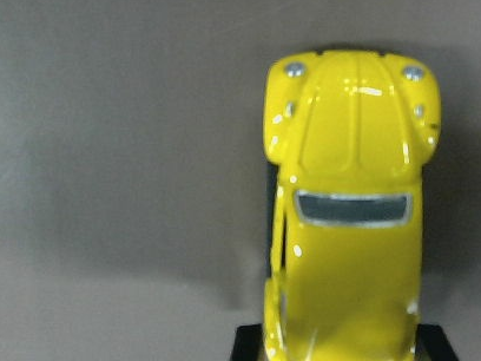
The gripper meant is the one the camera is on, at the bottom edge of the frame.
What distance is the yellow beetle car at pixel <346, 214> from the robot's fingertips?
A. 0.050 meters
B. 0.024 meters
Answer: A
